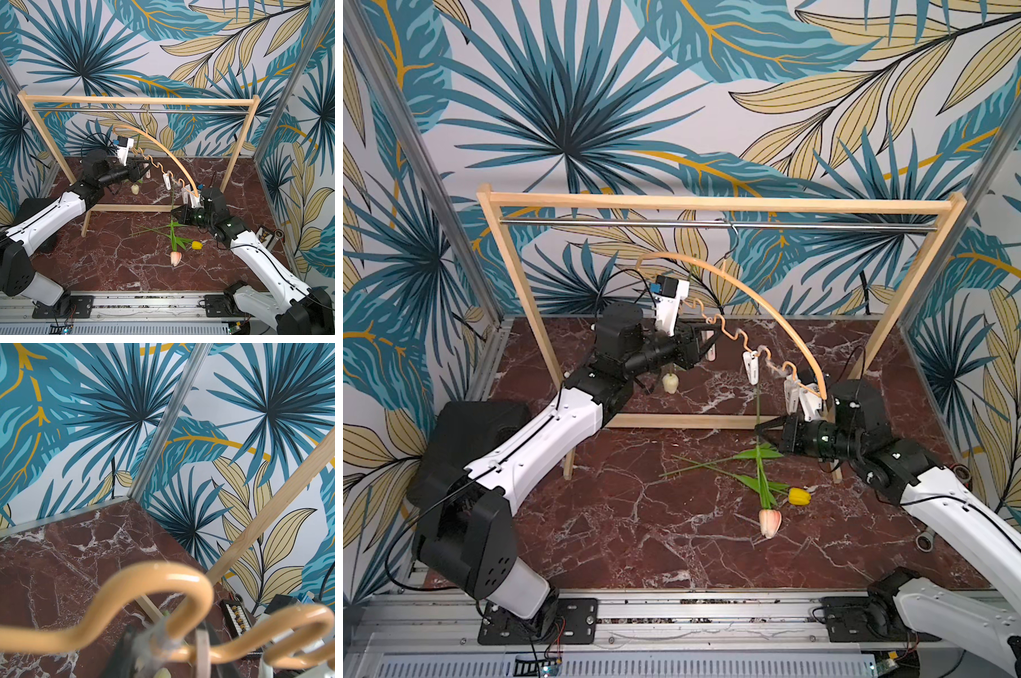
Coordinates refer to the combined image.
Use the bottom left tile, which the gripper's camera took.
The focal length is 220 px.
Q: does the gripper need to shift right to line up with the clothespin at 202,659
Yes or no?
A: Yes.
